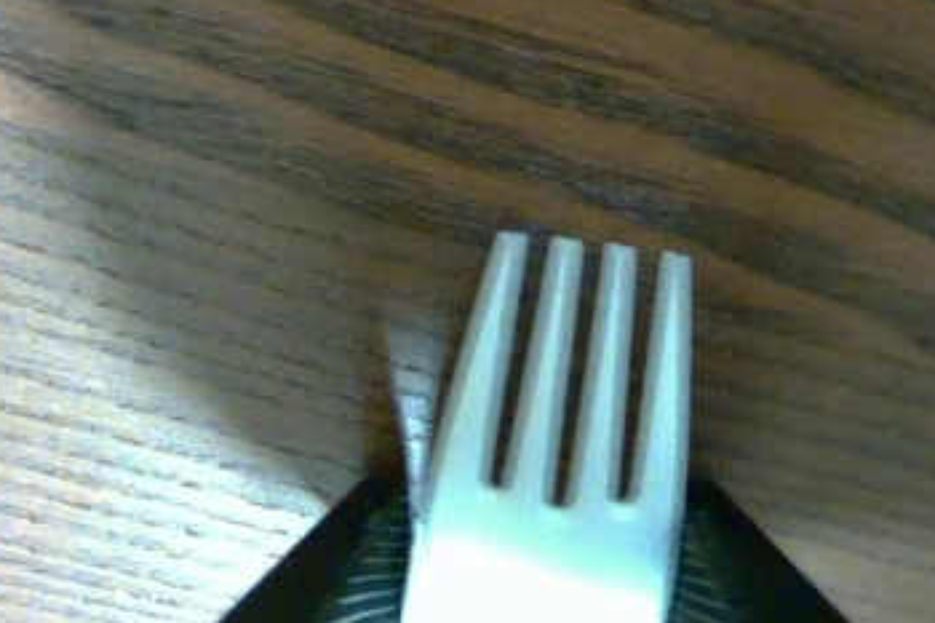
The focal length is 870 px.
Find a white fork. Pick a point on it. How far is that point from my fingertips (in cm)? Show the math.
Where the fingertips would meet: at (515, 523), depth ≈ 9.5 cm
White fork: at (538, 584), depth ≈ 8.7 cm
Forward = object depth - fingertip depth = 8.7 - 9.5 = -0.8 cm
Right of the fingertips ≈ 0.2 cm
Down from the fingertips ≈ 0.3 cm
Distance = √(forward² + right² + down²) = √((-0.8)² + 0.2² + 0.3²) = 0.9 cm
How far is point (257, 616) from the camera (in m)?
0.063
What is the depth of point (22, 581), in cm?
10.2
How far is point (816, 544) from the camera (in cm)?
10.0
